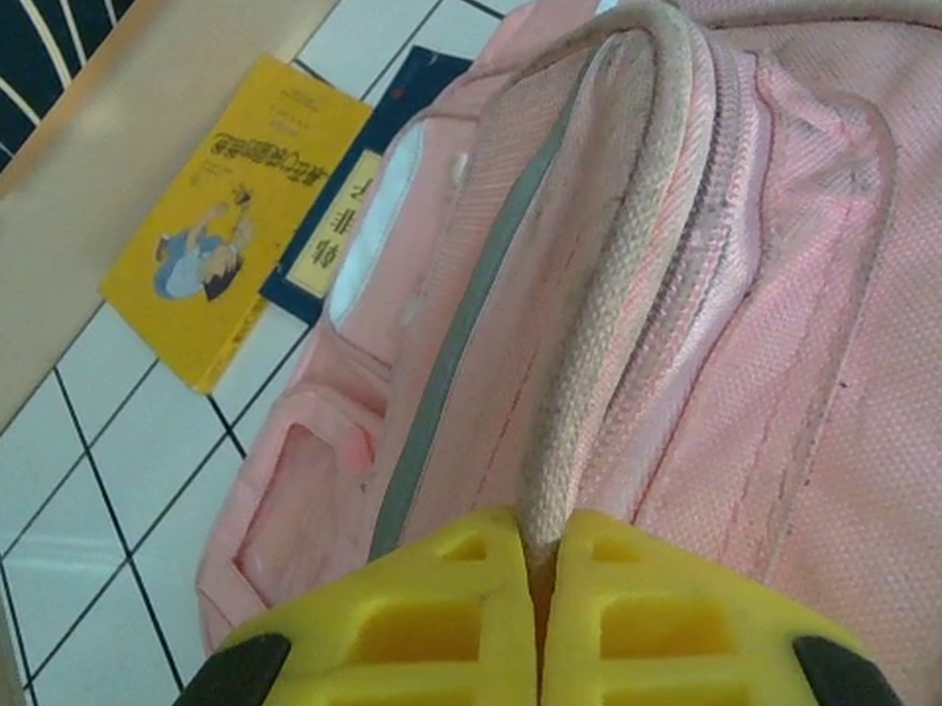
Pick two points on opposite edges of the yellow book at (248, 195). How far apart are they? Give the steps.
Physical size: about 20.6 cm
Edges: (151, 344), (321, 84)
Size in pixels = sqrt((321 - 151)^2 + (344 - 84)^2) = 311 px
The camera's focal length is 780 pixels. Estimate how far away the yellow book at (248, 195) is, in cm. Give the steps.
Depth = focal length * physical size / size in pixels = 780 * 20.6 / 311 = 51.7 cm
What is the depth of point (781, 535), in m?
0.110
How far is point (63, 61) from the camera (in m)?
0.491
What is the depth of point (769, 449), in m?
0.113
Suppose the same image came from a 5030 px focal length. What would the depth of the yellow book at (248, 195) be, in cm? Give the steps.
Depth = focal length * physical size / size in pixels = 5030 * 20.6 / 311 = 333.2 cm
